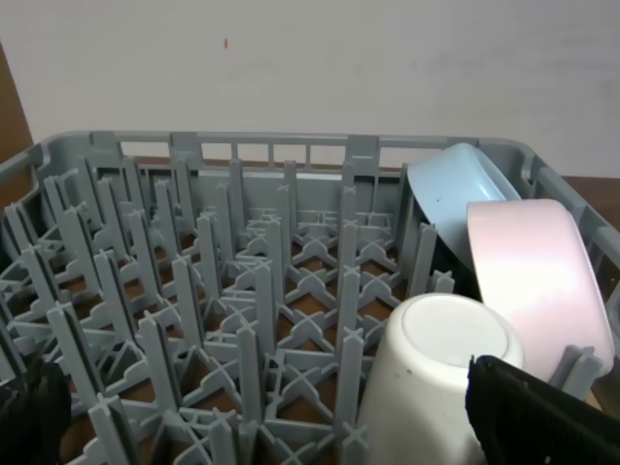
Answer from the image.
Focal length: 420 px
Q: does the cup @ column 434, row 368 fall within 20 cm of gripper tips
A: yes
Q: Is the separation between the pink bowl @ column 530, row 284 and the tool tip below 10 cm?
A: no
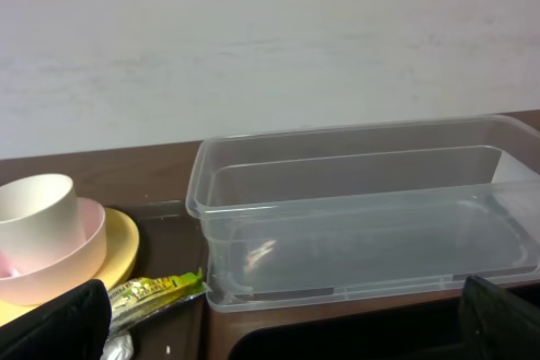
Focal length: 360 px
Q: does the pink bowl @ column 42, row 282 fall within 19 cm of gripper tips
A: no
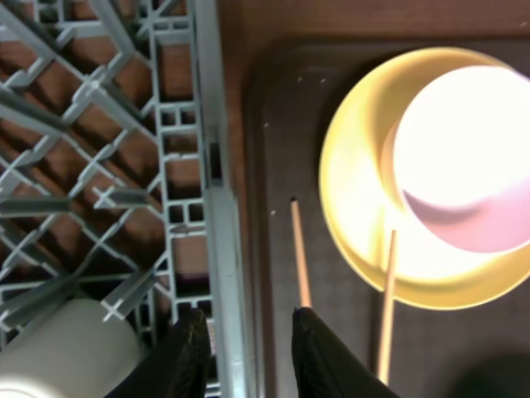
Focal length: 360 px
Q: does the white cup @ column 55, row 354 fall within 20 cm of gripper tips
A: yes
